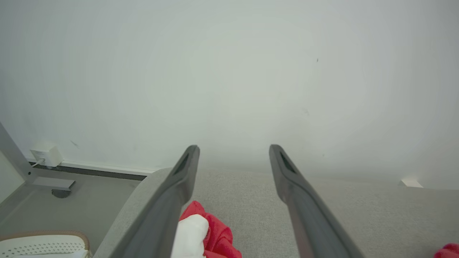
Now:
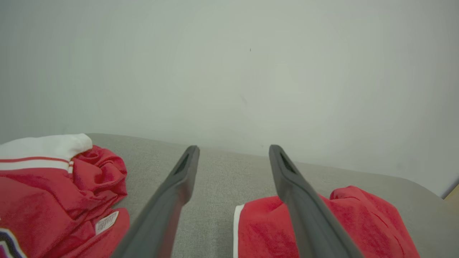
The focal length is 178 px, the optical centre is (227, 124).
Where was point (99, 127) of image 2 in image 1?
[176, 141]
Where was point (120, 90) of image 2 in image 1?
[194, 108]
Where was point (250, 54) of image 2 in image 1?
[337, 62]
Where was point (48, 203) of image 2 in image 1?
out of view
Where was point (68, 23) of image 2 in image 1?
[144, 49]
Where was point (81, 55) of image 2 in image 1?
[158, 78]
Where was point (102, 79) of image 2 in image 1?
[178, 99]
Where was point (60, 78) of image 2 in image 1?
[140, 100]
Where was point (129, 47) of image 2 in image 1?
[203, 67]
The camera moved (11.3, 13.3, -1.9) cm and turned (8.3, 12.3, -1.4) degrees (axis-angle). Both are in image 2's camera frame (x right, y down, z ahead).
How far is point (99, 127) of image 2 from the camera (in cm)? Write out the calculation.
In image 1: (176, 141)
Lens distortion: small
Corrected for the turn = (176, 141) rotated by (-8.3, -12.3, 1.4) degrees = (128, 169)
Disparity in y = 169 - 127 = 42 px
Pixels from centre = 169 - 124 = 45 px
Depth = (focal length × move down - pixels from centre × move ahead) / disparity = (178 × 13.3 - 45 × (-1.9)) / 42 = (2367.4 - (-85.5)) / 42 = 2452.9 / 42 = 58.4 cm
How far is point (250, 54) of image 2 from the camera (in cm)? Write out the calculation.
In image 1: (337, 62)
Lens distortion: small
Corrected for the turn = (337, 62) rotated by (-8.3, -12.3, 1.4) degrees = (288, 96)
Disparity in y = 96 - 54 = 42 px
Pixels from centre = 96 - 124 = -28 px
Depth = (focal length × move down - pixels from centre × move ahead) / disparity = (178 × 13.3 - (-28) × (-1.9)) / 42 = (2367.4 - 53.2) / 42 = 2314.2 / 42 = 55.1 cm
